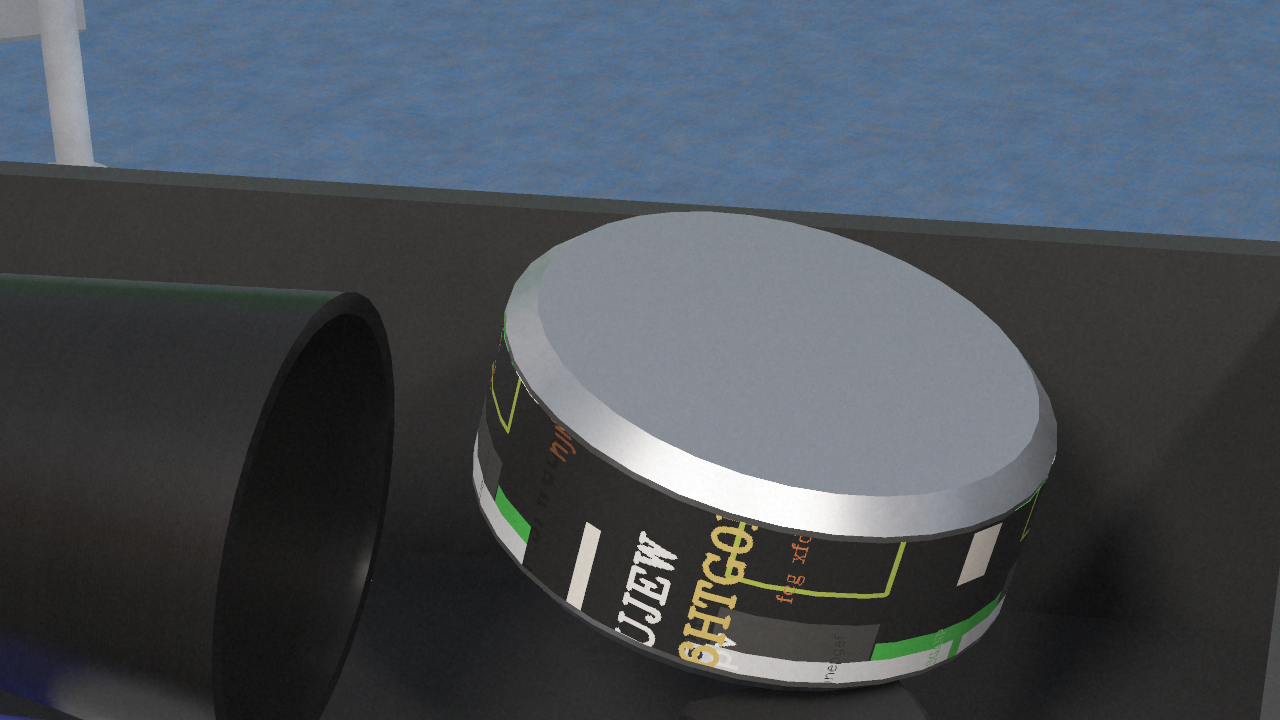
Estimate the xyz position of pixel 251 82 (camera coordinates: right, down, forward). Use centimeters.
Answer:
(-54.0, -38.6, 380.3)

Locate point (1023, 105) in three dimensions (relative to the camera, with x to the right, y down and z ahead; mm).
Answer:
(504, -335, 3595)

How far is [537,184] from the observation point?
337.5 cm

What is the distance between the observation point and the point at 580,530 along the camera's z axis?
1.269ft

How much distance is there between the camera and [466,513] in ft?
1.708

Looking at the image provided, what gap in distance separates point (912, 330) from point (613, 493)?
0.064 meters

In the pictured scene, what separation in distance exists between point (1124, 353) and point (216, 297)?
0.172 meters

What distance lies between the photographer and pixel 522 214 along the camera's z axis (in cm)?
49.3

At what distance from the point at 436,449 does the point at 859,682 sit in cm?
14.6

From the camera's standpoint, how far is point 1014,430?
0.401 metres

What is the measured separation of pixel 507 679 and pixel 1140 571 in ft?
0.375

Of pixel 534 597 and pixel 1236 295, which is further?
pixel 534 597

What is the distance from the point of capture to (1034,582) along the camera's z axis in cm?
49.4

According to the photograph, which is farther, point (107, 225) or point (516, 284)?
point (107, 225)

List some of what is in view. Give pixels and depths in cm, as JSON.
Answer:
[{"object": "can", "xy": [760, 450], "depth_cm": 38.1}]

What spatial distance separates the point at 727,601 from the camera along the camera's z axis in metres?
0.381

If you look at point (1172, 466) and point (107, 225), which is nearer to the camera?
point (1172, 466)

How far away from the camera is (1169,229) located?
3160mm
